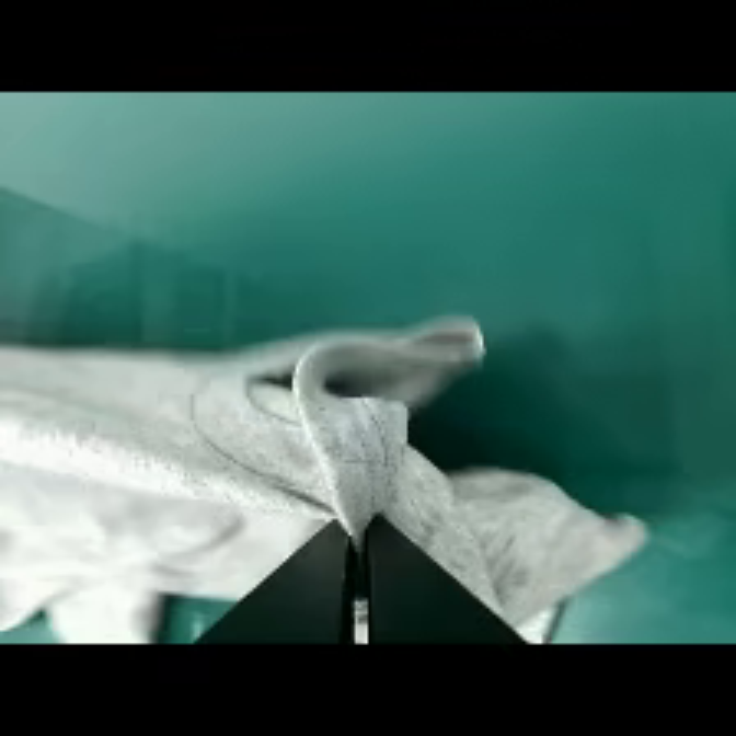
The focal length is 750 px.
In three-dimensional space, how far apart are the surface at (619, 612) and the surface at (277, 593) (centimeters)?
about 20.8 cm

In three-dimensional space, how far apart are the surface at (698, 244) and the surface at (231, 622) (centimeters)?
about 24.6 cm

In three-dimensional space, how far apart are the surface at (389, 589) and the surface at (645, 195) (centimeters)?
about 23.2 cm

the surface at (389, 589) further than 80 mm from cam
yes

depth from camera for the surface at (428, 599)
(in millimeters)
about 119 mm

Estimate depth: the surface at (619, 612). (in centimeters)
about 28.6 cm

